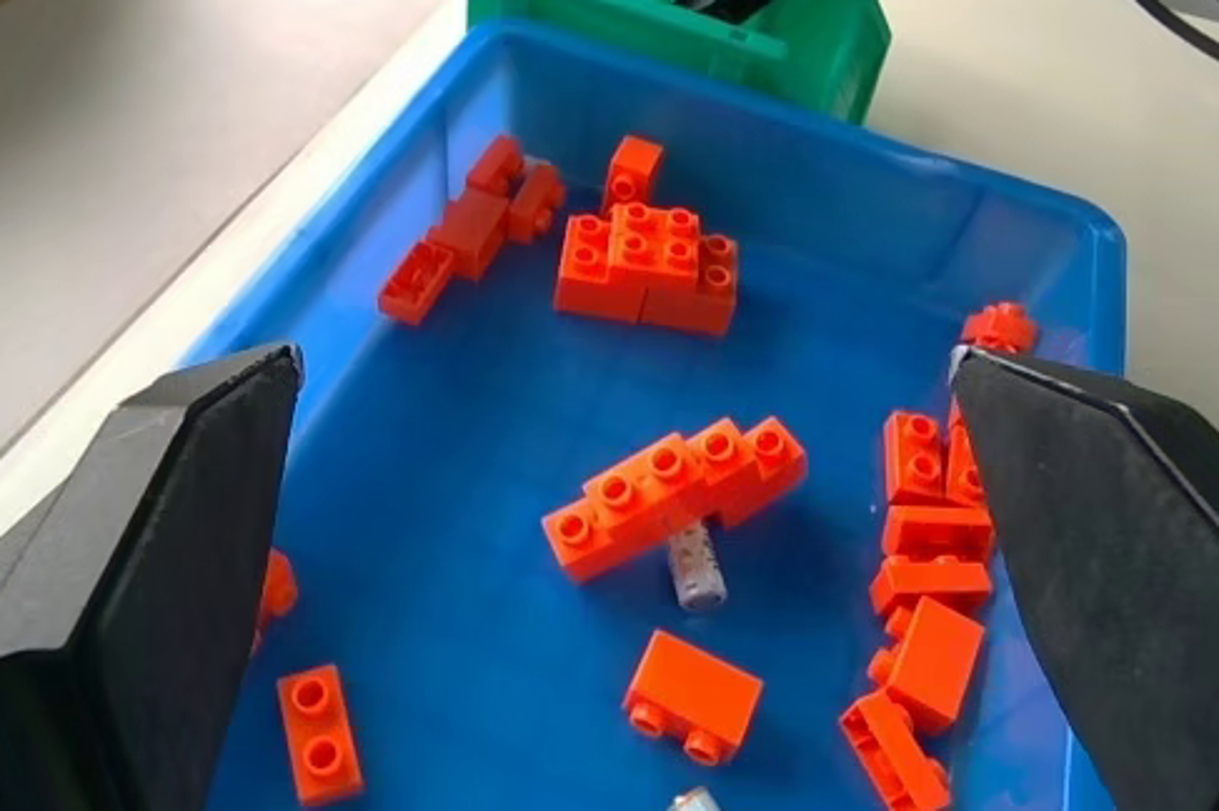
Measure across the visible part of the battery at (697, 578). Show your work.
Actual span ~ 2.2 cm
Opposite edges: (682, 533), (708, 611)
Span in pixels = sqrt((708 - 682)**2 + (611 - 533)**2) = 82 px
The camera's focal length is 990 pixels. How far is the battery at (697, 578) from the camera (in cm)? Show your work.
Distance = focal length * actual span / span in pixels = 990 * 2.2 / 82 = 26.6 cm
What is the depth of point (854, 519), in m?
0.294
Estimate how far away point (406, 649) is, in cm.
25.9
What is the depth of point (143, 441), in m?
0.073
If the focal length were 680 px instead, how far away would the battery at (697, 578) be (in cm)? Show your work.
Distance = focal length * actual span / span in pixels = 680 * 2.2 / 82 = 18.2 cm
